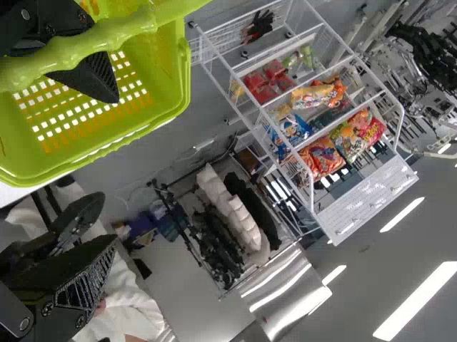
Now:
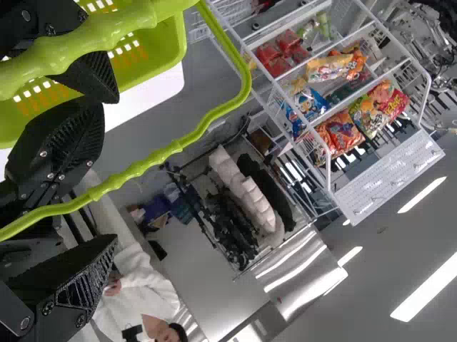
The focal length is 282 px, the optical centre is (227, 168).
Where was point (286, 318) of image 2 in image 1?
[272, 338]
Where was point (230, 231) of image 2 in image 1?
[216, 249]
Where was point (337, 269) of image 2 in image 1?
[322, 288]
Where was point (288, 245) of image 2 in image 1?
[274, 263]
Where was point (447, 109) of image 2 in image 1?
[424, 132]
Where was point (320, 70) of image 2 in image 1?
[303, 98]
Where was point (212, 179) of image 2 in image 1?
[199, 197]
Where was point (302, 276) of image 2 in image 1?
[287, 295]
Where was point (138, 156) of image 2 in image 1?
[127, 173]
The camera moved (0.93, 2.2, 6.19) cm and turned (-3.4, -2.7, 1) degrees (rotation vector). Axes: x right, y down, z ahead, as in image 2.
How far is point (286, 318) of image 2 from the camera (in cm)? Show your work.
In image 1: (272, 338)
Lens distortion: small
With the camera's turn undone = (272, 338) rotated by (3.4, 2.7, -1) degrees = (287, 316)
Disparity in y = 316 − 318 = -2 px, too small to triangulate
Estimated depth ≈ 349.4 cm
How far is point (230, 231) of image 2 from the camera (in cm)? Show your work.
In image 1: (216, 249)
Lens distortion: small
With the camera's turn undone = (216, 249) rotated by (3.4, 2.7, -1) degrees = (231, 231)
Disparity in x = 231 − 230 = 1 px, too small to triangulate
Estimated depth ≈ 310.9 cm
